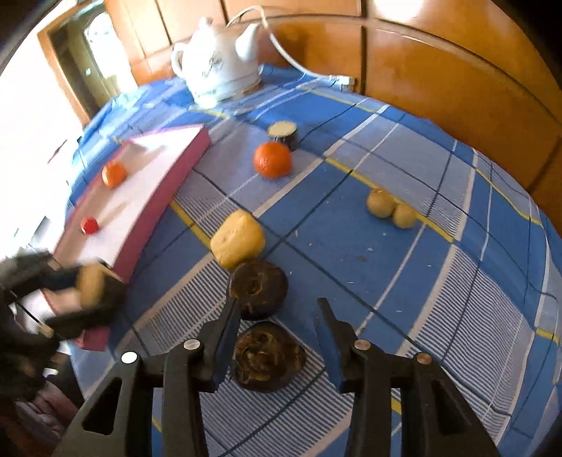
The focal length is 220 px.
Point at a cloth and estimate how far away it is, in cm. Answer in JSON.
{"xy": [385, 273], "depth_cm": 16.0}
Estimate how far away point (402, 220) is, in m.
0.167
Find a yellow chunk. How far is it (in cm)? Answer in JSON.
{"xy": [239, 240], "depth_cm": 15.9}
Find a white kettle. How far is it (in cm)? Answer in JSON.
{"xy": [217, 67], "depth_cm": 27.3}
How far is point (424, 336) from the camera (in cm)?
12.9
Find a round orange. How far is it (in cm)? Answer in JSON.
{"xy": [272, 158], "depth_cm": 19.6}
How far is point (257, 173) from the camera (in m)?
0.226
